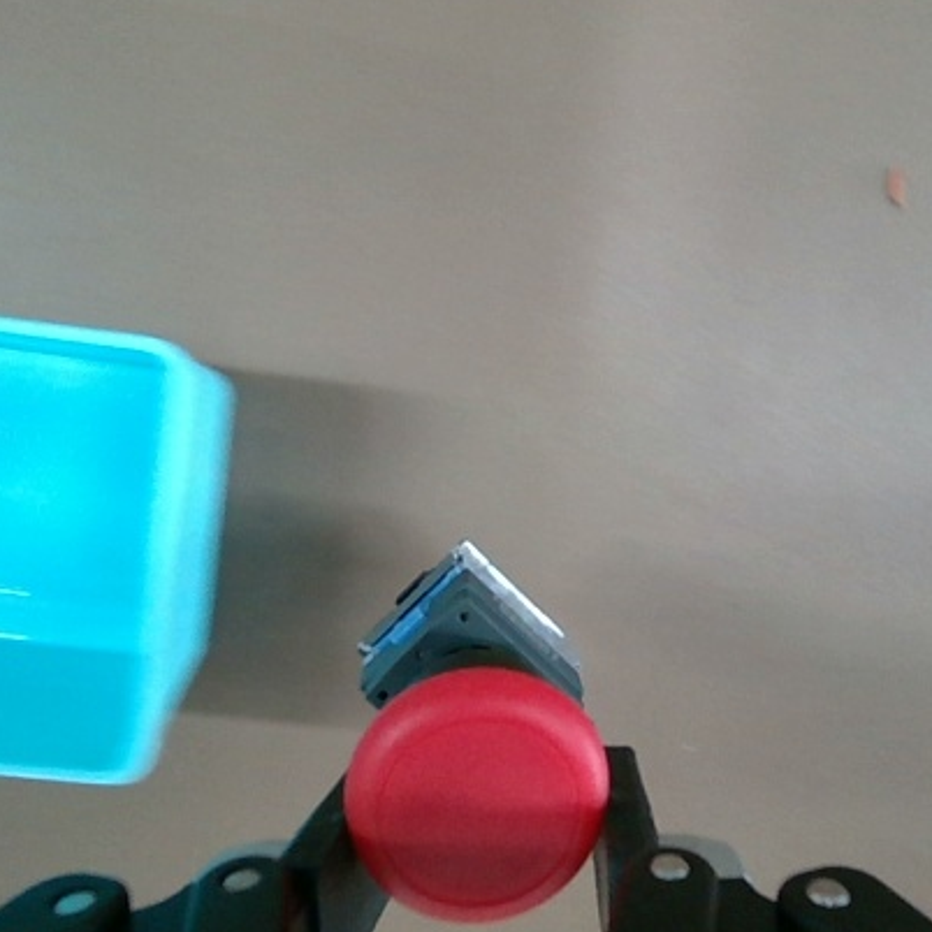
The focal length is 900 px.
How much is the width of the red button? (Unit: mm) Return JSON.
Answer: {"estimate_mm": 37}
